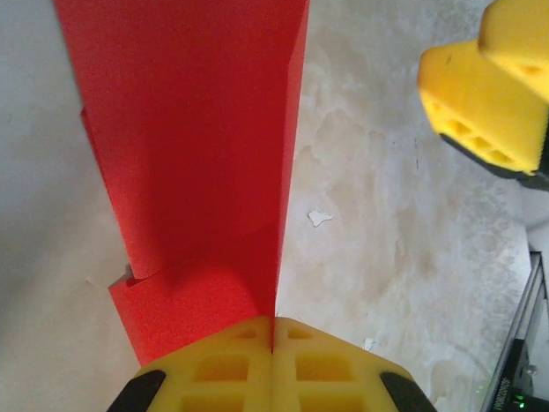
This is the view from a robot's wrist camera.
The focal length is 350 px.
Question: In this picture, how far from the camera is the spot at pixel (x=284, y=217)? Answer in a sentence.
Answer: The spot at pixel (x=284, y=217) sits 0.130 m from the camera.

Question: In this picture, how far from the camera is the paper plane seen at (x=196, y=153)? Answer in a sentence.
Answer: The paper plane seen at (x=196, y=153) sits 0.100 m from the camera.

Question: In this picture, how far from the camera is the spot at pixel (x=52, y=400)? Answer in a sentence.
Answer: The spot at pixel (x=52, y=400) sits 0.076 m from the camera.

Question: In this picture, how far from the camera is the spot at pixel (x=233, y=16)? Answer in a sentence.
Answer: The spot at pixel (x=233, y=16) sits 0.110 m from the camera.

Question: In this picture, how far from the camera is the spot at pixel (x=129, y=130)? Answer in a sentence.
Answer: The spot at pixel (x=129, y=130) sits 0.087 m from the camera.

